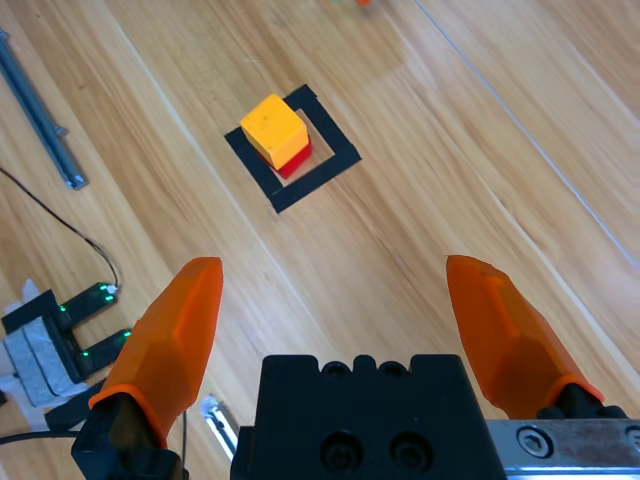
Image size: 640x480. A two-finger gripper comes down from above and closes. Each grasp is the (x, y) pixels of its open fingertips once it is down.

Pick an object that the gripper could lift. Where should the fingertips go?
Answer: [[238, 163], [310, 110]]

